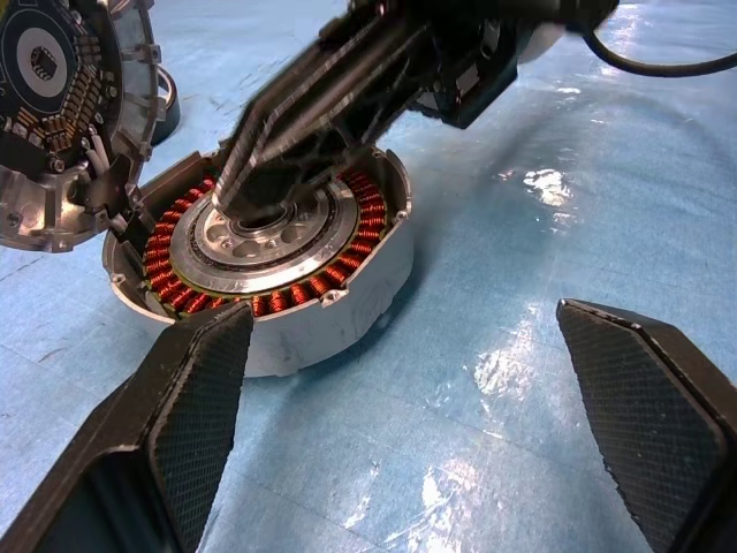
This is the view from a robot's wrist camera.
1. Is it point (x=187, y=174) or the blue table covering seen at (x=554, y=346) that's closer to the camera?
the blue table covering seen at (x=554, y=346)
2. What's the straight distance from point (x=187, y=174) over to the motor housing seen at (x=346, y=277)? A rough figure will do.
8 cm
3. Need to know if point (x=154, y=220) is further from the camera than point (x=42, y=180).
yes
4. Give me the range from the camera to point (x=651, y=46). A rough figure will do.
27 cm
